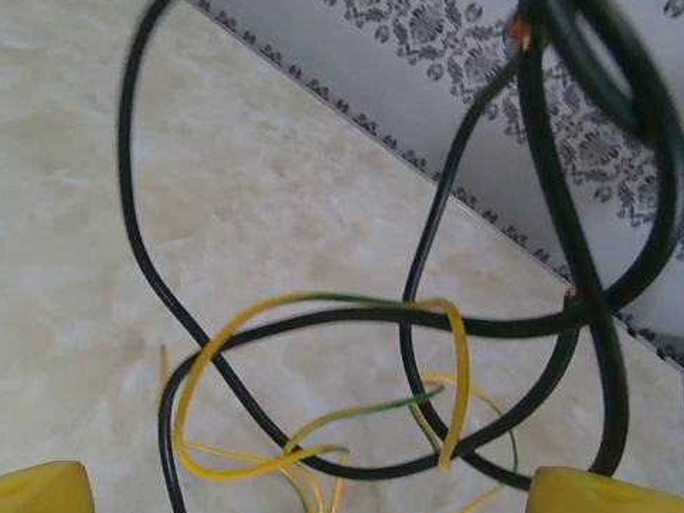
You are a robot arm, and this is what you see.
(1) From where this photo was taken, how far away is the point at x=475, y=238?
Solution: 43.0 cm
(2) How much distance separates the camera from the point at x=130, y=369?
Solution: 22.4 cm
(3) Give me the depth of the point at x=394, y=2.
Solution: 49.8 cm
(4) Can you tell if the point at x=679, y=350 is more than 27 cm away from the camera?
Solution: yep
